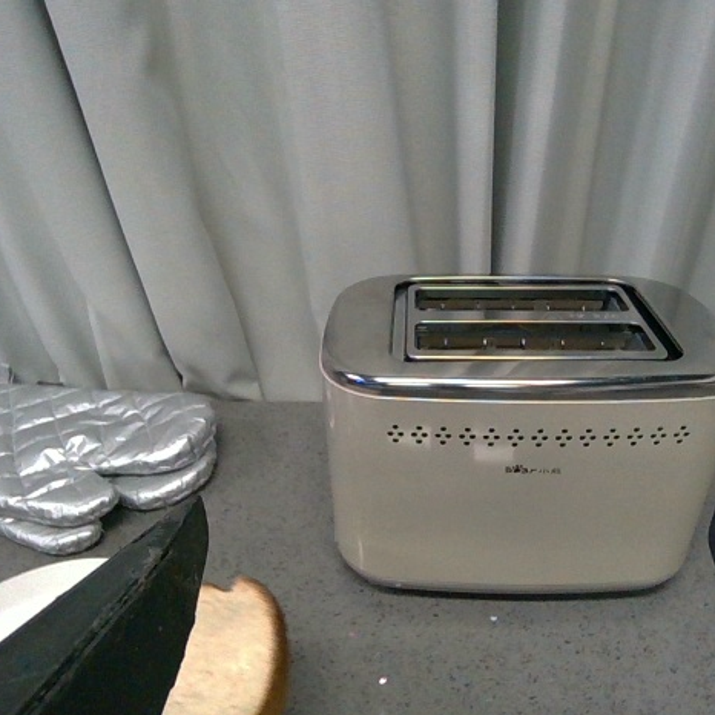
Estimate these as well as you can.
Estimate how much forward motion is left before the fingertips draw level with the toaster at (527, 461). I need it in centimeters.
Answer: Something like 20.1 cm.
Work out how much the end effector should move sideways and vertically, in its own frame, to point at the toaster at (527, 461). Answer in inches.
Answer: Move the gripper 2.6 in right and 5.8 in down.
